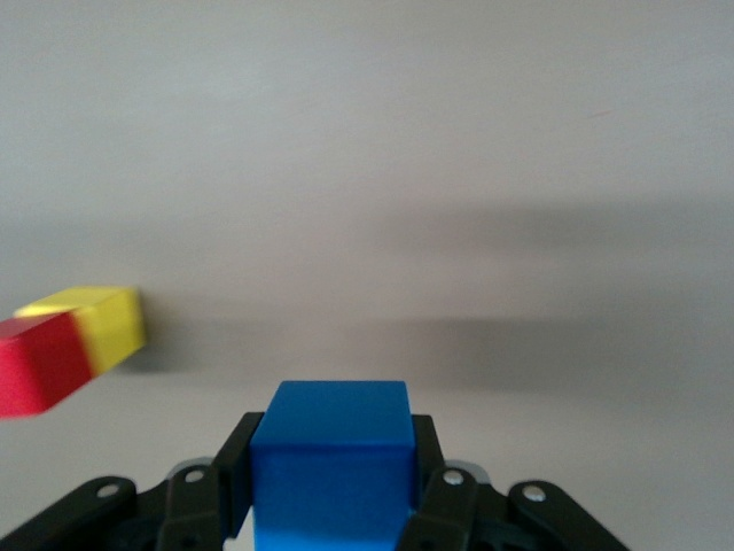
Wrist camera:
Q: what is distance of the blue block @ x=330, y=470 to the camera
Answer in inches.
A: Roughly 5.1 in
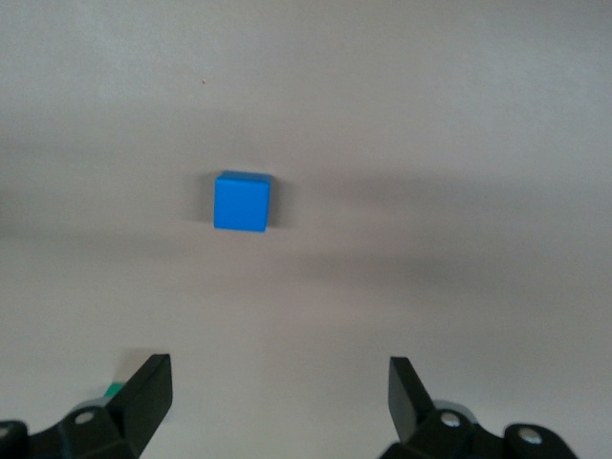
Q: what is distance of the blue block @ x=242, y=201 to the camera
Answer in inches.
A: Roughly 13.8 in
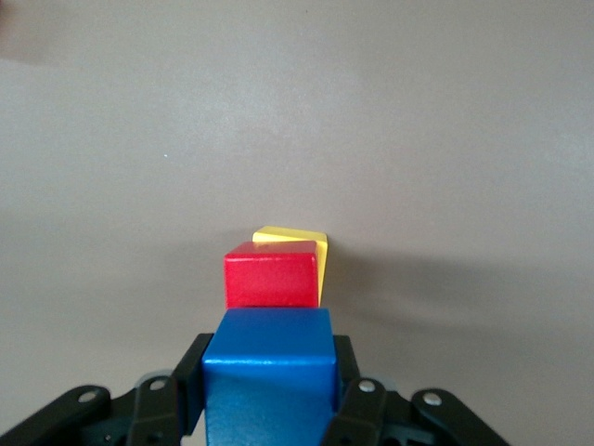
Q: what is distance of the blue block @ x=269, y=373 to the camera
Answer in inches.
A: Roughly 5.2 in
